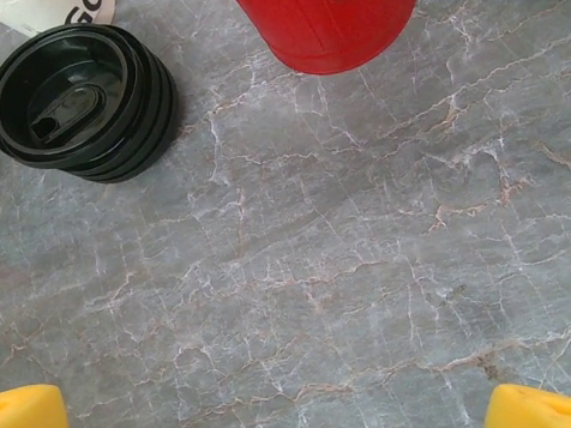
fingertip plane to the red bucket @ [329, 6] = 15.9 centimeters
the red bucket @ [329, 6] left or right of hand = right
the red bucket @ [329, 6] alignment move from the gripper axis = right 2.4 centimeters and up 7.1 centimeters
